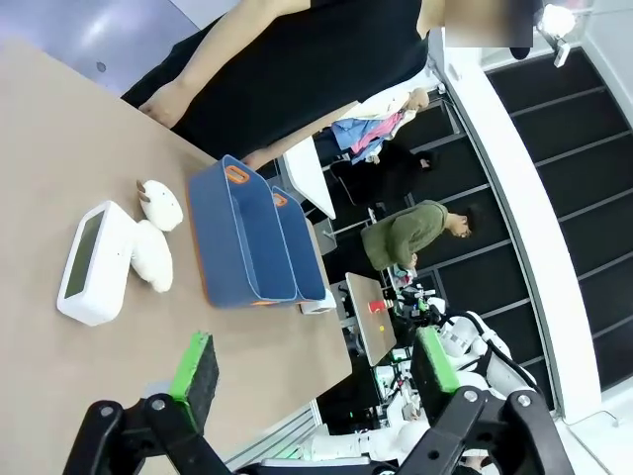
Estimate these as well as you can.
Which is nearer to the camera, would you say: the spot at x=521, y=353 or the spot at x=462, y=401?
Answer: spot at x=462, y=401
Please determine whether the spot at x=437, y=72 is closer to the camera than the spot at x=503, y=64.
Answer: No.
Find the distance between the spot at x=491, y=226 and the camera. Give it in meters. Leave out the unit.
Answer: 4.22
